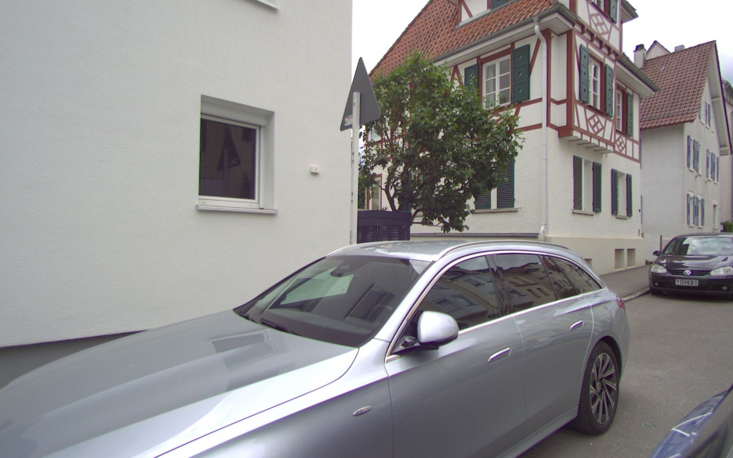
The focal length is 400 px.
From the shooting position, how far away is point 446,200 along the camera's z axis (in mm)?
7924

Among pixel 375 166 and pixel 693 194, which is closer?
pixel 375 166

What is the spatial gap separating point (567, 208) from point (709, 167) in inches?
748

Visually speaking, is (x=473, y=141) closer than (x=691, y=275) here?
Yes

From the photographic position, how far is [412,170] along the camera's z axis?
796 cm

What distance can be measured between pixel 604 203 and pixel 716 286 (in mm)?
5258

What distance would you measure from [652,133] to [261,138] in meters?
23.8

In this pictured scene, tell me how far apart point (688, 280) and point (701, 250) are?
8.45 feet

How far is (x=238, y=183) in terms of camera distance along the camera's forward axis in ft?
17.9

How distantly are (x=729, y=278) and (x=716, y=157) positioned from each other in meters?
22.4

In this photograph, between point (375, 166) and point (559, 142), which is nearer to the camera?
point (375, 166)

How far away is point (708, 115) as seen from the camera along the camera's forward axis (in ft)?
79.1

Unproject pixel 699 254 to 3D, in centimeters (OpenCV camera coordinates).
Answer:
(785, 58, 960)

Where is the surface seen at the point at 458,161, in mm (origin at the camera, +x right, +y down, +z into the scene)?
(1733, -1241, 7697)

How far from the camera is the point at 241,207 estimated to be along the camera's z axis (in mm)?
5121

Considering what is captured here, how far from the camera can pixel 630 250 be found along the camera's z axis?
15676 millimetres

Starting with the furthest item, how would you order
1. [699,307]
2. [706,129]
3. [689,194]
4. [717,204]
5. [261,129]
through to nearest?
[717,204] → [706,129] → [689,194] → [699,307] → [261,129]

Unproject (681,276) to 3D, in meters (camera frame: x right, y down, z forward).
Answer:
(7.16, 1.03, 9.27)

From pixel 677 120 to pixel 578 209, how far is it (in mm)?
13345

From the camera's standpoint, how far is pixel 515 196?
39.4 ft

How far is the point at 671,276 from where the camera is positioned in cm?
946

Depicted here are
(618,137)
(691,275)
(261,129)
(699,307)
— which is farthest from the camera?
(618,137)

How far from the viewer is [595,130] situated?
12320 mm
